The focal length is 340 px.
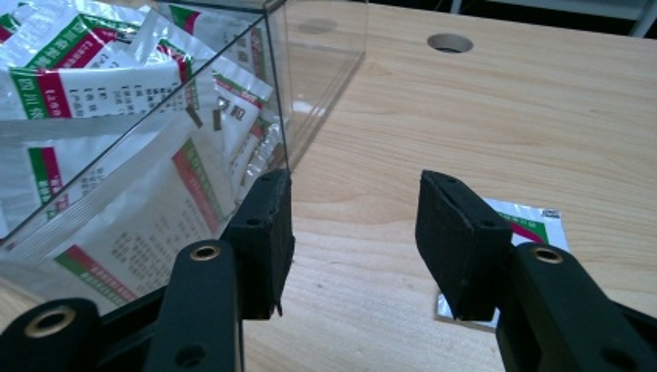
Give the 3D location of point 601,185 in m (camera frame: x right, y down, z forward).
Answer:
(0.187, 0.000, 0.227)

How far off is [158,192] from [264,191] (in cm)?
6.5

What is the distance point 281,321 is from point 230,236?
0.109 metres

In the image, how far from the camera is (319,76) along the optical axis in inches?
9.59

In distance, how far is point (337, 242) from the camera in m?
0.197

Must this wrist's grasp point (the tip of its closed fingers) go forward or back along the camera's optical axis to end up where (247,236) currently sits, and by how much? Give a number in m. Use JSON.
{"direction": "back", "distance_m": 0.040}

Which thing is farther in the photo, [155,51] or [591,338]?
[155,51]

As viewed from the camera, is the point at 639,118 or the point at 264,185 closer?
the point at 264,185

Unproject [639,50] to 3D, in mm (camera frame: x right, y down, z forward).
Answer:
(331, -144, 356)

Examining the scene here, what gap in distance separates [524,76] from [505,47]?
0.062m

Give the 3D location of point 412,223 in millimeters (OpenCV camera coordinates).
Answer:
(52, 23, 206)

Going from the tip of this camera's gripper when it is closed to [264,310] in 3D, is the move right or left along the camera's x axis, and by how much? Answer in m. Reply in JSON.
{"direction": "left", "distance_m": 0.023}

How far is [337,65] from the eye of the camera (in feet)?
0.894

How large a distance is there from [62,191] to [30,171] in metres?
0.032

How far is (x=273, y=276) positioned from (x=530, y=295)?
0.168 ft

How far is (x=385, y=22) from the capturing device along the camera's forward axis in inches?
16.27

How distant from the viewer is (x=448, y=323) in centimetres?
16.5

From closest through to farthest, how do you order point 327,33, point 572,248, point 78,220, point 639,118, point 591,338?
point 591,338, point 78,220, point 572,248, point 327,33, point 639,118

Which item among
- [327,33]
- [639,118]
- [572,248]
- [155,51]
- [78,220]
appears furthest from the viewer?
[639,118]

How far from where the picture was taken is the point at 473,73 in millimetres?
327

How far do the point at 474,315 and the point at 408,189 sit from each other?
0.151 m

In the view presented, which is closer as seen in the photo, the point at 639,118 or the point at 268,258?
the point at 268,258

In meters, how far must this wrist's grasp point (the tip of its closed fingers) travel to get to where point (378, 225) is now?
0.097

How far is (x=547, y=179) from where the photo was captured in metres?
0.231

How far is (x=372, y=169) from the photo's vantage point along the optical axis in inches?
9.39

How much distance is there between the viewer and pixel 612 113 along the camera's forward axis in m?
0.282

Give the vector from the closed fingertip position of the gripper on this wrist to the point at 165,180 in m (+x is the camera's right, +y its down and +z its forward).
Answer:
(-0.073, -0.009, 0.020)
